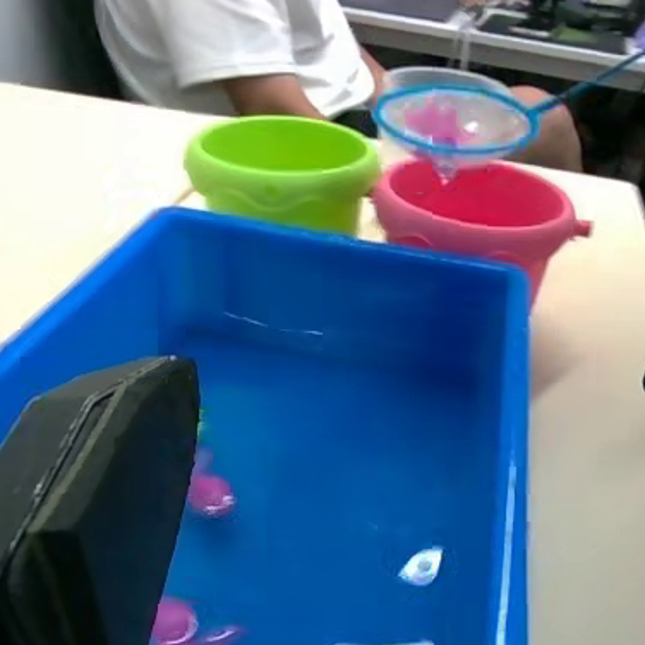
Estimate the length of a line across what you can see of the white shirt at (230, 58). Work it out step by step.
True size ≈ 34.5 cm
Edges: (112, 58), (361, 58)
Size in the image = 361 - 112 = 249 px
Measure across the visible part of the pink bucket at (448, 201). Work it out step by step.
True size ≈ 10.5 cm
Edges: (384, 174), (556, 248)
Size in the image = sqrt((556 - 384)^2 + (248 - 174)^2) = 187 px
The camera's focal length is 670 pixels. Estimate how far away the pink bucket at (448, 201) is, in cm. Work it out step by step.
Distance = focal length * true size / size in the image = 670 * 10.5 / 187 = 37.6 cm
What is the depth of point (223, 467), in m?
0.295
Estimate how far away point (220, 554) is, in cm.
25.3
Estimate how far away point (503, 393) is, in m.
0.244
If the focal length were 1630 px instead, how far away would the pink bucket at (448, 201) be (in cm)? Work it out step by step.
Distance = focal length * true size / size in the image = 1630 * 10.5 / 187 = 91.5 cm
